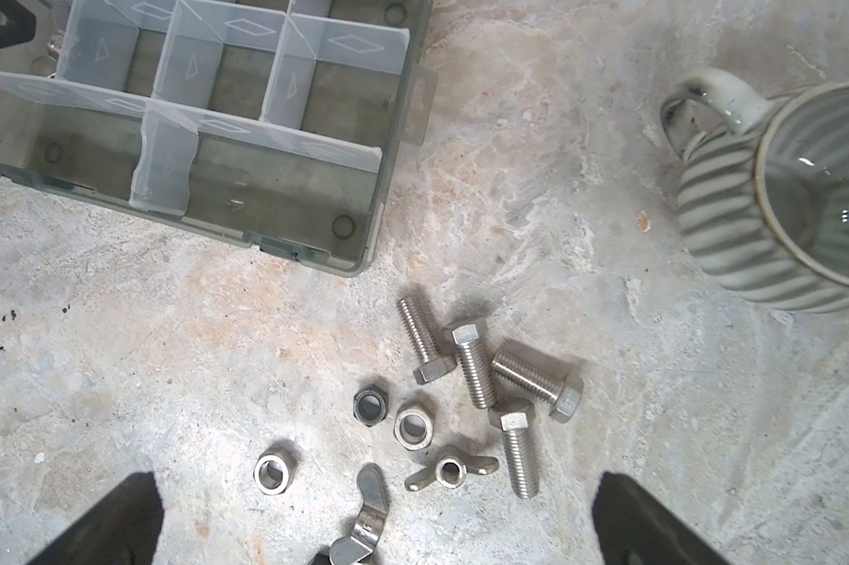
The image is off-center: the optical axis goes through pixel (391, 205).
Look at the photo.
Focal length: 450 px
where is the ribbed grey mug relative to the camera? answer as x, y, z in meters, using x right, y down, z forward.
(0.251, -0.030, 0.242)
